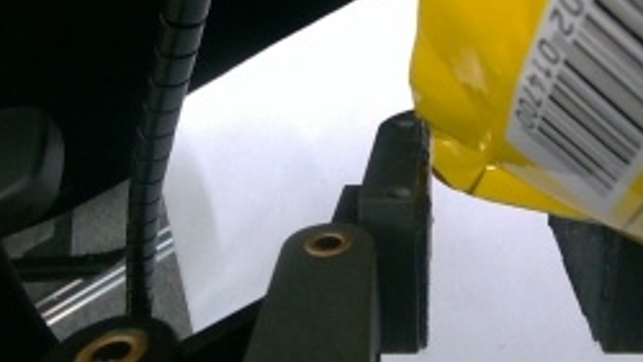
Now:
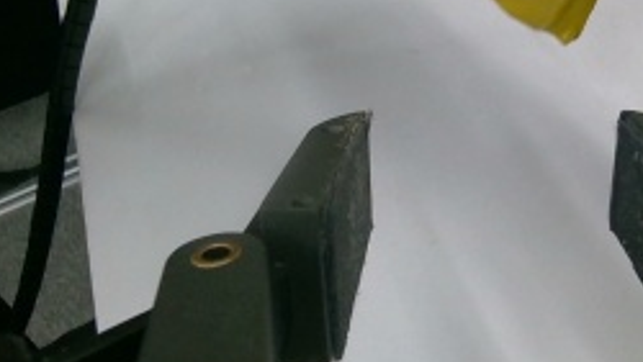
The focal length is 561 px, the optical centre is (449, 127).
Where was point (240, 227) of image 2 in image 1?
hidden
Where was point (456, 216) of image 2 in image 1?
[520, 318]
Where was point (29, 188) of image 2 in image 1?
[125, 266]
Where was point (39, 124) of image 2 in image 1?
[128, 205]
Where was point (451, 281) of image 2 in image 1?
out of view
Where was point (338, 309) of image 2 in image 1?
on the gripper
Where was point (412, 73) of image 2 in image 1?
hidden
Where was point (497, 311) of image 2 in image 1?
out of view
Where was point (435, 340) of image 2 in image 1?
out of view
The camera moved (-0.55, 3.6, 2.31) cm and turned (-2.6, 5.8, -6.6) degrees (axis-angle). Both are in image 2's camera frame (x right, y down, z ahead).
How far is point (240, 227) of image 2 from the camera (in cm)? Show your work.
Same point in image 1: hidden, so can't triangulate
Depth by eye: about 22.2 cm
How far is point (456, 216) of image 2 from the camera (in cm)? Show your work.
Same point in image 1: (520, 318)
Lens distortion: small
With the camera's turn undone = (520, 318) rotated by (2.6, -5.8, 6.6) degrees = (442, 293)
Shift in y = 293 - 216 = 77 px
Pixels from centre = 293 - 127 = 166 px
Depth = (focal length * move down - pixels from centre * move ahead) / shift = (561 * 3.6 - 166 * 2.31) / 77 = (2019.6 - 383.46) / 77 = 1636.14 / 77 = 21.2 cm
